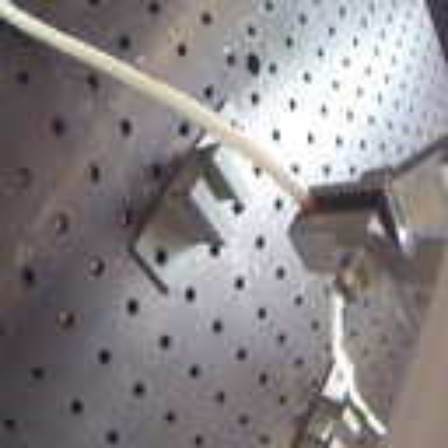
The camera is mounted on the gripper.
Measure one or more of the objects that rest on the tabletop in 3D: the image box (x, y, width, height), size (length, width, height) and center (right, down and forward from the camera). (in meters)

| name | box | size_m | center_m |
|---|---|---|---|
| gray metal bracket | [133, 133, 119, 161] | [0.074, 0.036, 0.030] | [-0.011, -0.006, 0.191] |

